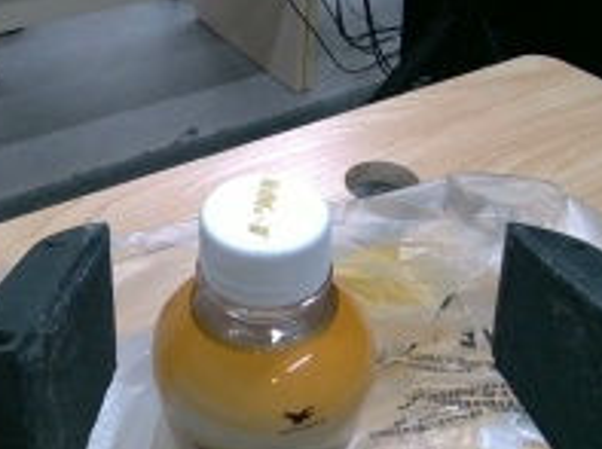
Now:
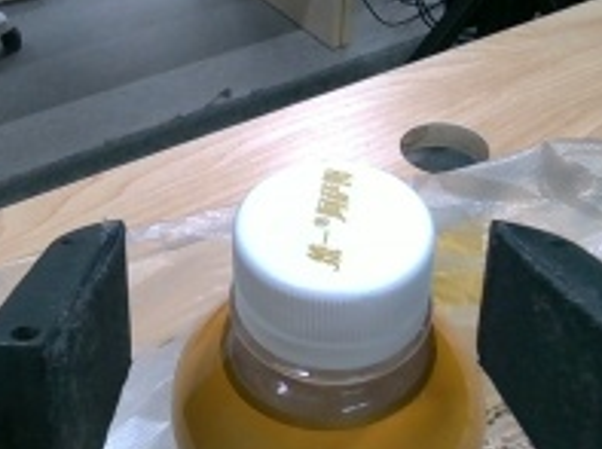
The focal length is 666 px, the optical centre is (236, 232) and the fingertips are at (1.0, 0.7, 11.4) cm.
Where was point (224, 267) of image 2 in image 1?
[191, 271]
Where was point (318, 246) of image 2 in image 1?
[255, 224]
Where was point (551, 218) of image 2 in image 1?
[454, 234]
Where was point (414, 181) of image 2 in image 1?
[346, 204]
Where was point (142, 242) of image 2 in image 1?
[123, 247]
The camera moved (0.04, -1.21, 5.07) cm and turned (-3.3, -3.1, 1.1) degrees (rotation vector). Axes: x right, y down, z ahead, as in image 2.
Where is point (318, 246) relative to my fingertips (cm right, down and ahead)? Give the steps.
Same point in image 1: (255, 224)
Lens distortion: small
Corrected for the turn = (255, 224) rotated by (3.3, 3.1, -1.1) degrees = (291, 185)
Shift in y = 185 - 246 = -61 px
Pixels from centre = 185 - 232 = -47 px
Depth = (focal length · move down - pixels from centre · move ahead) / shift = (666 · (-1.21) - (-47) · 5.07) / (-61) = (-805.86 - (-238.29)) / (-61) = -567.57 / (-61) = 9.3 cm
Right of the camera = (x - centre x) · depth / focal length = (318 - 236) · 9.3 / 666 = 1.1 cm
Down from the camera = (y - centre y) · depth / focal length = (246 - 232) · 9.3 / 666 = 0.2 cm
From the fingertips = (right, down, depth) - fingertips = (1.1, 0.2, 9.3) - (1.0, 0.7, 11.4) = (0.1, -0.5, -2.1) cm
If I closed now, would that point be between the fingertips? maybe
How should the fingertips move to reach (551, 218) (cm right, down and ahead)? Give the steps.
Same point in image 1: (454, 234)
Lens distortion: small
Corrected for the turn = (454, 234) rotated by (3.3, 3.1, -1.1) degrees = (495, 191)
Shift in x = 495 - 551 = -56 px
Pixels from centre = 495 - 236 = 259 px
Depth = (focal length · move right - pixels from centre · move ahead) / shift = (666 · 0.04 - 259 · 5.07) / (-56) = (26.64 - 1313.13) / (-56) = -1286.49 / (-56) = 23.0 cm
Right of the camera = (x - centre x) · depth / focal length = (551 - 236) · 23.0 / 666 = 10.9 cm
Down from the camera = (y - centre y) · depth / focal length = (218 - 232) · 23.0 / 666 = -0.5 cm
From the fingertips = (right, down, depth) - fingertips = (10.9, -0.5, 23.0) - (1.0, 0.7, 11.4) = (9.9, -1.2, 11.6) cm
If I closed now, would that point be between the fingertips? no
